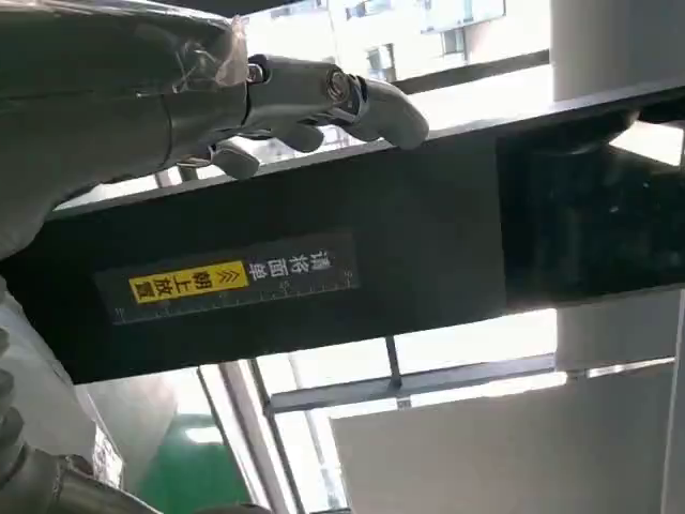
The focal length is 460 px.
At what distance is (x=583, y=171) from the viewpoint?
32.6cm

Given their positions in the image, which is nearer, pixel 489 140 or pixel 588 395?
pixel 489 140

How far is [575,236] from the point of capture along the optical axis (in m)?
0.342

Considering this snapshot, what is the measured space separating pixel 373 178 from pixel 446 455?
2133 millimetres

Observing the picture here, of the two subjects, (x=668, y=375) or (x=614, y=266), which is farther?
(x=668, y=375)

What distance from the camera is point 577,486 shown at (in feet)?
7.175

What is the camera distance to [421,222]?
1.119 ft

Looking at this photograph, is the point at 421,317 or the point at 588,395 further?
the point at 588,395

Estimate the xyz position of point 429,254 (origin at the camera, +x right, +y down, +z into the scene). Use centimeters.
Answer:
(6.5, -0.2, 35.0)

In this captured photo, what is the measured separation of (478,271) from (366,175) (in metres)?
0.113

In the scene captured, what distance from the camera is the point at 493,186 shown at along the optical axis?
332mm

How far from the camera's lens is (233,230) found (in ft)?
1.126

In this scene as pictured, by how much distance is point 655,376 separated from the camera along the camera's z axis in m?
2.083

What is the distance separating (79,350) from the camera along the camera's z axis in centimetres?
38.0

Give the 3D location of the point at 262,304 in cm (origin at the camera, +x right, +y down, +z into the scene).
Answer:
(-6.4, 3.8, 36.4)

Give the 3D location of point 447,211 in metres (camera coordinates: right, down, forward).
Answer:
(0.076, -0.033, 0.338)

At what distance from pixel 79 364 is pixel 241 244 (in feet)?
0.616

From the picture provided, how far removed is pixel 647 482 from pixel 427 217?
2.524 meters

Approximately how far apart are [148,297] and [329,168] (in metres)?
0.179

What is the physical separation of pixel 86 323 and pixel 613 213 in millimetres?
419

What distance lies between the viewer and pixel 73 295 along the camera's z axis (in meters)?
0.361
